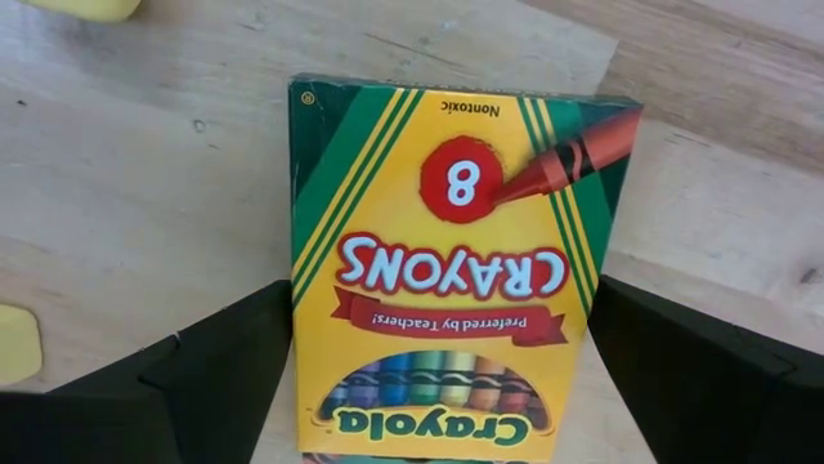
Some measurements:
Which side of the fingers is the yellow eraser at pixel 21,353 on, and how far over?
Left: 11.5 centimeters.
distance gripper fingertips→the yellow-green crayon box at pixel 453,224?
Approx. 3.0 centimeters.
